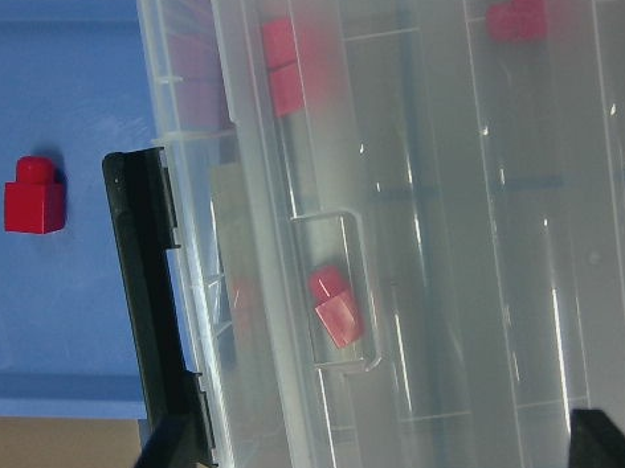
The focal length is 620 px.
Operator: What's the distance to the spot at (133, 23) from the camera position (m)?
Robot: I'd say 0.481m.
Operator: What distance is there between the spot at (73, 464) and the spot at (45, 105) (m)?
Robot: About 0.310m, straight-line.
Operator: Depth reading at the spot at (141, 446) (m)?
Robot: It's about 0.545m away.
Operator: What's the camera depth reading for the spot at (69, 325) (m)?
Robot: Around 0.532m.
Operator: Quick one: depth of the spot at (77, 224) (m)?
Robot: The spot at (77, 224) sits about 0.515m away.
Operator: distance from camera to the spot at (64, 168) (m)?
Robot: Its depth is about 0.508m.
